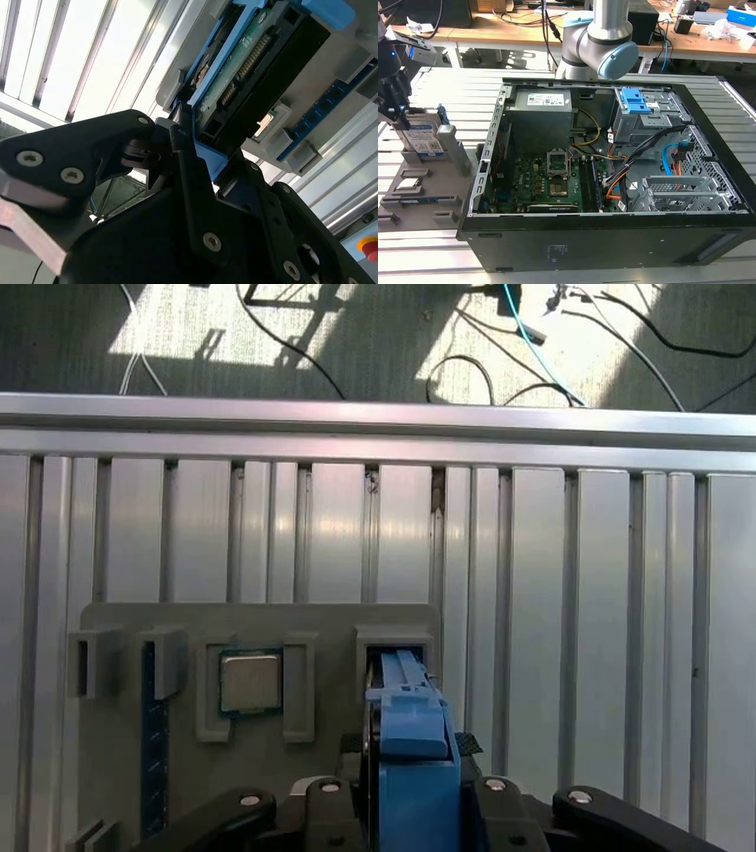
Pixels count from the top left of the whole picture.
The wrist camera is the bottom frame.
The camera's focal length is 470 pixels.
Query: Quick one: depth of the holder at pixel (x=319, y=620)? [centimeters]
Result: 26.8 centimeters
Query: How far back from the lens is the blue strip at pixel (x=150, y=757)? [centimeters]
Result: 24.7 centimeters
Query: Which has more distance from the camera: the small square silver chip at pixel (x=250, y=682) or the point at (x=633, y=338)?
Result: the point at (x=633, y=338)
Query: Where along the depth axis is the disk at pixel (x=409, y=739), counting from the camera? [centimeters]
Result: 12.1 centimeters
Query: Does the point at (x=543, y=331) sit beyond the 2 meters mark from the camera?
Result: nope
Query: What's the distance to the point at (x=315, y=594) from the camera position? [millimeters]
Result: 276 millimeters
